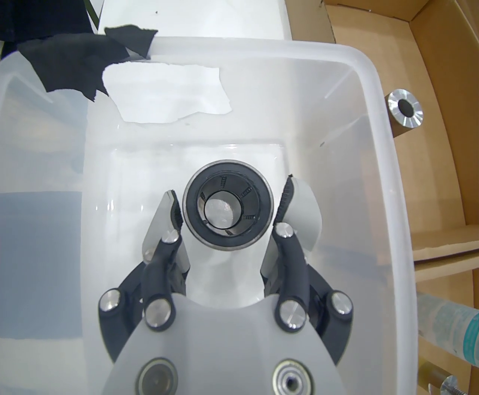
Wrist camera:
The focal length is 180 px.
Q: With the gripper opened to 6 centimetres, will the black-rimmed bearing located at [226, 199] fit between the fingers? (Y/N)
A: Y
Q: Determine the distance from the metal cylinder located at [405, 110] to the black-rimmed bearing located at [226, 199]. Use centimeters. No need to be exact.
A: 17 centimetres
